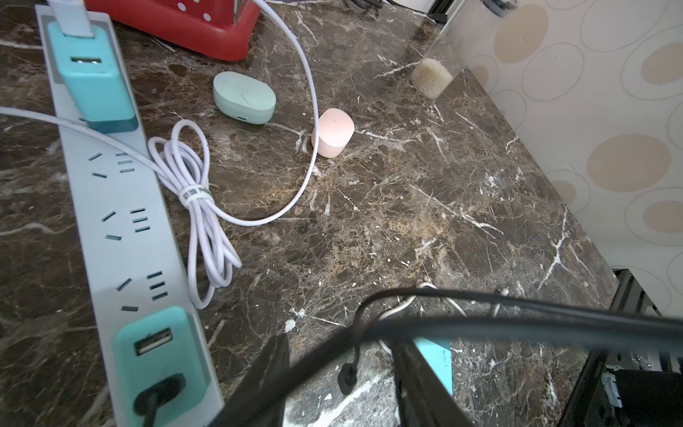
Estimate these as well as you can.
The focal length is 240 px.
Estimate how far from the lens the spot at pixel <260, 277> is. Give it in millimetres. 198 mm
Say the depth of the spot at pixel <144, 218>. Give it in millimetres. 154 mm
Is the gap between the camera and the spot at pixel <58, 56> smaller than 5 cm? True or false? false
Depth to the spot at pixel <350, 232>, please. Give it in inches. 9.9 in
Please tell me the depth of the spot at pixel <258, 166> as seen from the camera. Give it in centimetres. 23.9 cm
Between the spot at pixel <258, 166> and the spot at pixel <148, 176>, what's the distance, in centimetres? 9.2 cm
